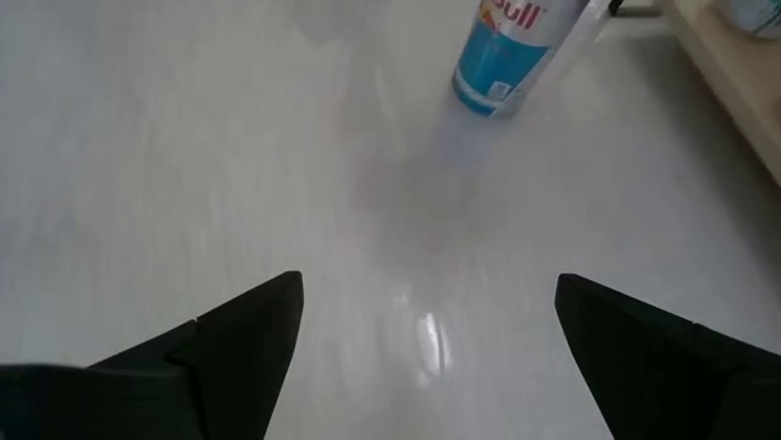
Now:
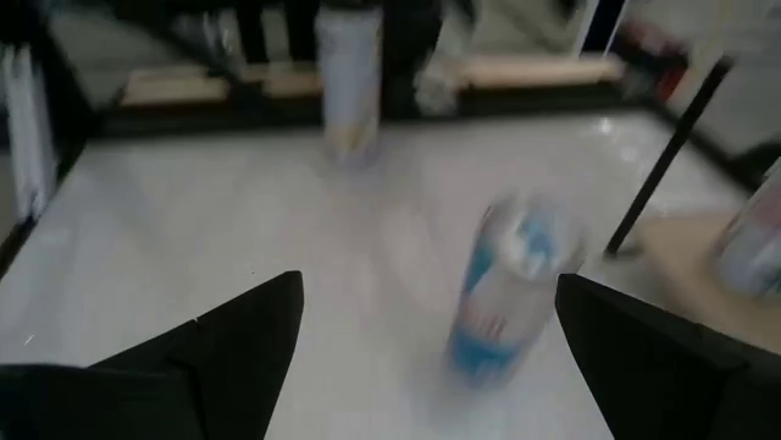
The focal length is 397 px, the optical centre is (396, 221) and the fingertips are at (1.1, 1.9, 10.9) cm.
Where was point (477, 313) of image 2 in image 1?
[510, 1]
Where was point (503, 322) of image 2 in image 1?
[537, 8]
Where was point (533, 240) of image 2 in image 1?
out of view
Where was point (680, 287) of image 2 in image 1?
[690, 32]
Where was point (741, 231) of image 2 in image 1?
out of view
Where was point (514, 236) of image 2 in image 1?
out of view
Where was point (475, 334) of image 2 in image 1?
[504, 22]
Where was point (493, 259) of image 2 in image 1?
out of view
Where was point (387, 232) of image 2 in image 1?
out of view
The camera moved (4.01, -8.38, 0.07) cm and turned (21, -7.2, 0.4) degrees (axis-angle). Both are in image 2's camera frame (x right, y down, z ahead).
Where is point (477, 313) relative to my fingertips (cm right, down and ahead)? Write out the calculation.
Match in image 1: (510, 1)
Lens distortion: small
Without the rotation = (510, 1) rotated by (-21, 7.2, -0.4) degrees = (548, 159)
Shift in y = 159 - 313 = -154 px
Pixels from centre = 159 - 221 = -62 px
Depth = (focal length * move down - pixels from centre * move ahead) / shift = (397 * (-8.38) - (-62) * 0.07) / (-154) = (-3326.86 - (-4.34)) / (-154) = -3322.52 / (-154) = 21.6 cm
Right of the camera = (x - centre x) * depth / focal length = (477 - 396) * 21.6 / 397 = 4.4 cm
Down from the camera = (y - centre y) * depth / focal length = (313 - 221) * 21.6 / 397 = 5.0 cm
Offset = (right, down, depth) - fingertips = (4.4, 5.0, 21.6) - (1.1, 1.9, 10.9) = (3.3, 3.1, 10.7) cm
Would the fingertips close on that exact spot? no
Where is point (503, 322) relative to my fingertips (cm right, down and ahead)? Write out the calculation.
Match in image 1: (537, 8)
Lens distortion: small
Without the rotation = (537, 8) rotated by (-21, 7.2, -0.4) degrees = (575, 164)
Shift in y = 164 - 322 = -158 px
Pixels from centre = 164 - 221 = -57 px
Depth = (focal length * move down - pixels from centre * move ahead) / shift = (397 * (-8.38) - (-57) * 0.07) / (-158) = (-3326.86 - (-3.99)) / (-158) = -3322.87 / (-158) = 21.0 cm
Right of the camera = (x - centre x) * depth / focal length = (503 - 396) * 21.0 / 397 = 5.7 cm
Down from the camera = (y - centre y) * depth / focal length = (322 - 221) * 21.0 / 397 = 5.3 cm
Offset = (right, down, depth) - fingertips = (5.7, 5.3, 21.0) - (1.1, 1.9, 10.9) = (4.6, 3.4, 10.1) cm
Would the fingertips close on that exact spot? no
